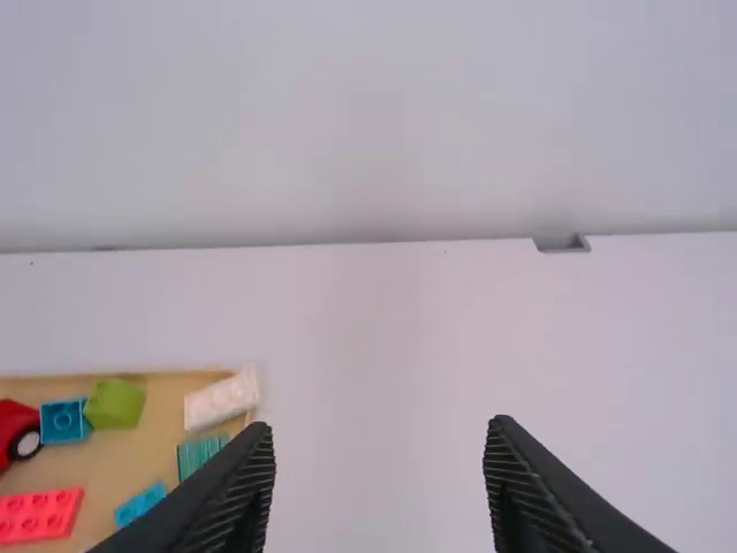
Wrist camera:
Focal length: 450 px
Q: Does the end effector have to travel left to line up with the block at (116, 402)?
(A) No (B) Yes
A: B
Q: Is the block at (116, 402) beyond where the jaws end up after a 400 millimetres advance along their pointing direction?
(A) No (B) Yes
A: A
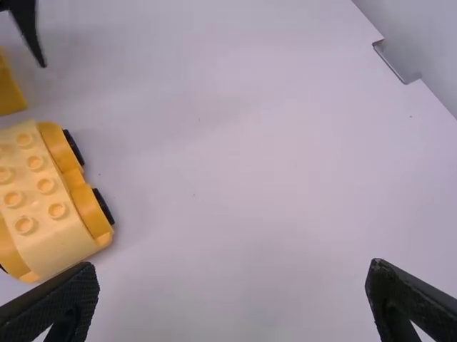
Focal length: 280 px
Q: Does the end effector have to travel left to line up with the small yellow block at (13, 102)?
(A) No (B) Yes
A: B
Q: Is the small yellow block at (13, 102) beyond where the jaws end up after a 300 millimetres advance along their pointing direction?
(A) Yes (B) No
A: B
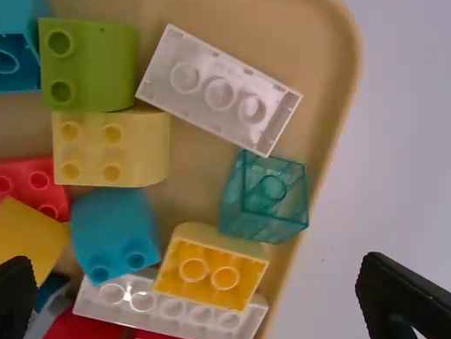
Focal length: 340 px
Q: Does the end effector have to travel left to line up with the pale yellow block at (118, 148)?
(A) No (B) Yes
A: B
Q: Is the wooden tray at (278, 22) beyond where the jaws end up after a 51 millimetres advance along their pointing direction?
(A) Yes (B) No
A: A
